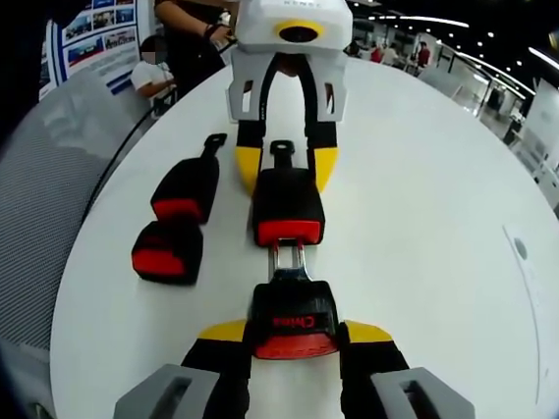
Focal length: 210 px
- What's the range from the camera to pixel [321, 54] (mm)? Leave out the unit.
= 136
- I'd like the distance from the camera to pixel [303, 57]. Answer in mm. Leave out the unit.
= 141
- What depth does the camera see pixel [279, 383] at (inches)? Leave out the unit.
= 3.8
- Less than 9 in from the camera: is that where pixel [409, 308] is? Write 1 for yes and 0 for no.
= 1
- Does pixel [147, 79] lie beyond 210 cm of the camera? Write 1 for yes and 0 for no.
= 0
